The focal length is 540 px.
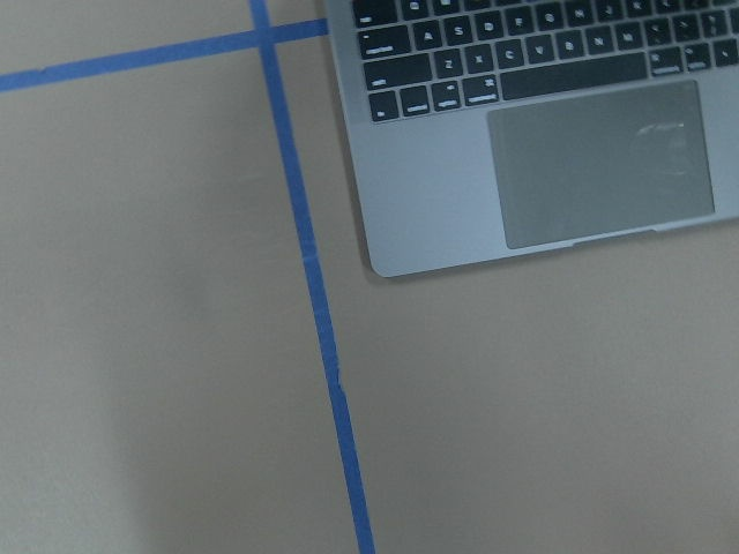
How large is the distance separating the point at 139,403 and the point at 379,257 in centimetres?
17.0

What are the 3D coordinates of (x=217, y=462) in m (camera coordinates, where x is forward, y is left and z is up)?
(0.330, 0.093, -0.113)

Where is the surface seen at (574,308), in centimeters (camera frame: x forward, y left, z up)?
(34.0, -13.0, -1.9)

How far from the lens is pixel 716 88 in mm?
333

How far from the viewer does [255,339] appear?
328 millimetres

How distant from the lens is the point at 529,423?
34.2 centimetres

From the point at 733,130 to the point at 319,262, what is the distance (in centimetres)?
27.4

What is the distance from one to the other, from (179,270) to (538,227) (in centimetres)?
22.1

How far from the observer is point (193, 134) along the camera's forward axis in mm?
320

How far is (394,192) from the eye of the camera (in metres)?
0.33

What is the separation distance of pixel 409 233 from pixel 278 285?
86 mm

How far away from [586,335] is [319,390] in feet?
0.57

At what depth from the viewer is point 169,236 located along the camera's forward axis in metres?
0.32

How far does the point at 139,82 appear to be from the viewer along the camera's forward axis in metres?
0.32

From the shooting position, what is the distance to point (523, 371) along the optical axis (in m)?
0.34

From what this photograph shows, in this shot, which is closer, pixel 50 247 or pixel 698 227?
pixel 50 247

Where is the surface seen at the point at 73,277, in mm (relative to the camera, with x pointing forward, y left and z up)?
(320, 177, 1)

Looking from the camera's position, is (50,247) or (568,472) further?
(568,472)

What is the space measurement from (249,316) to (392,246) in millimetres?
97

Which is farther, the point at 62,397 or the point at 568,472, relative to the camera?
the point at 568,472

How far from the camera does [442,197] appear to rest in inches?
12.88
